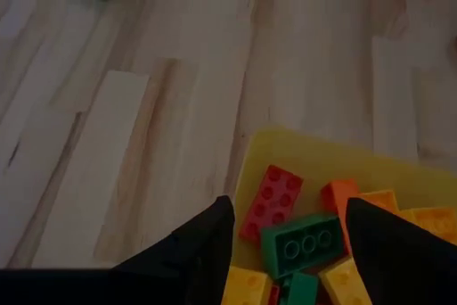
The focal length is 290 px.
**Question:** How far is the red block seen at (269, 213) from my fingertips in inches? Digits only.
**Answer:** 4.8

**Question:** How far forward, along the gripper's axis, is the yellow brick seen at (249, 284) from the tips of the jaws in inches? Digits only.
**Answer:** 2.2

**Question:** how far is the small orange block seen at (436, 218) in front of gripper along the direction its pointing
(Unit: inches) Digits only.
**Answer:** 4.1

**Question:** The distance from the gripper fingertips to the green block seen at (301, 243) is what in inches? Digits only.
**Answer:** 4.2

